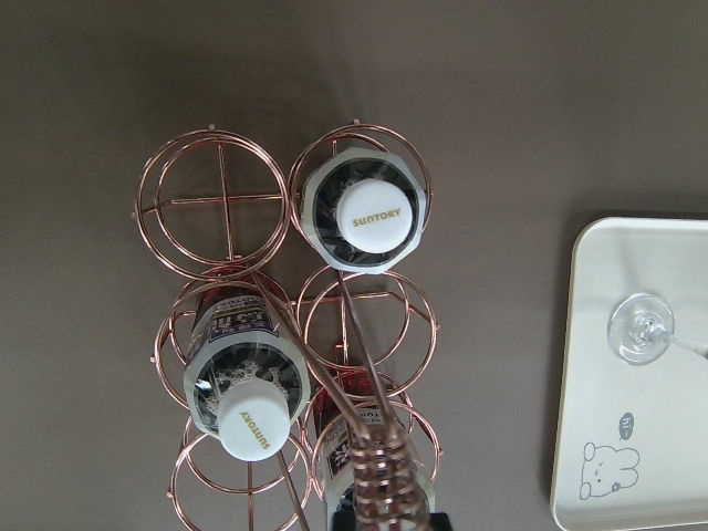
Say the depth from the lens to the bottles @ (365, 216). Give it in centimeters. 26.6 cm
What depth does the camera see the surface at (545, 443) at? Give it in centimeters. 49.3 cm
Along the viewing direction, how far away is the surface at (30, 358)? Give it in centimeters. 40.3 cm
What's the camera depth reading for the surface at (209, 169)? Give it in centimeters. 40.7 cm
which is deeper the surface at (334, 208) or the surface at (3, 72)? the surface at (3, 72)
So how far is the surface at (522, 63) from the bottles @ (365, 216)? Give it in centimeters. 26.6 cm
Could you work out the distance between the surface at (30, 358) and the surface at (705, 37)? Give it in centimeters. 64.1 cm
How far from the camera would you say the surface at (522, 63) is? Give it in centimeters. 43.9 cm
